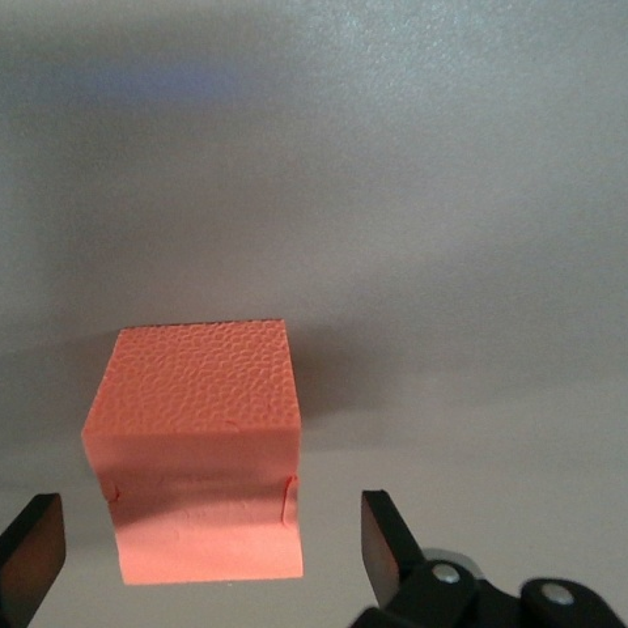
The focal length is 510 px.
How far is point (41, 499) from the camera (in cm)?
14.2
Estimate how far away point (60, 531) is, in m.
0.15
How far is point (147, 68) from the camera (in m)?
0.15
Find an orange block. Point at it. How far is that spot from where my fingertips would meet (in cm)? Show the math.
Where the fingertips would meet: at (213, 500), depth ≈ 16.4 cm
Orange block: at (192, 431), depth ≈ 14.1 cm
Forward = object depth − fingertip depth = 14.1 − 16.4 = -2.3 cm
Right of the fingertips ≈ -0.4 cm
Down from the fingertips ≈ -2.8 cm
Straight-line distance = √(forward² + right² + down²) = √((-2.3)² + (-0.4)² + (-2.8)²) = 3.6 cm
